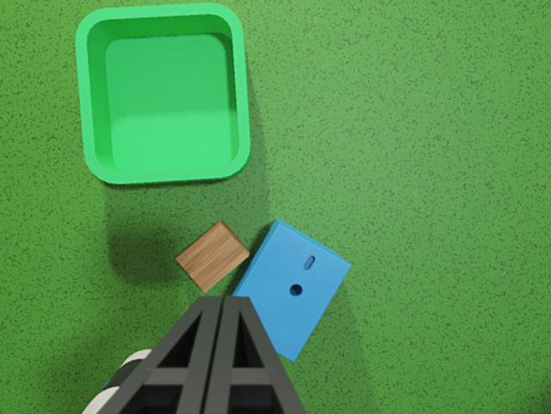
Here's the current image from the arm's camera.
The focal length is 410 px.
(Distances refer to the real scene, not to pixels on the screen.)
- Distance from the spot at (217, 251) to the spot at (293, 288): 5.4 centimetres
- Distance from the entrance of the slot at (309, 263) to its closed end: 0.5 centimetres
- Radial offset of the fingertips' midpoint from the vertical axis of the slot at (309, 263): 3.6 centimetres
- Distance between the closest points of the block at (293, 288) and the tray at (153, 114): 4.0 centimetres
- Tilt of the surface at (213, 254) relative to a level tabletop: 0°
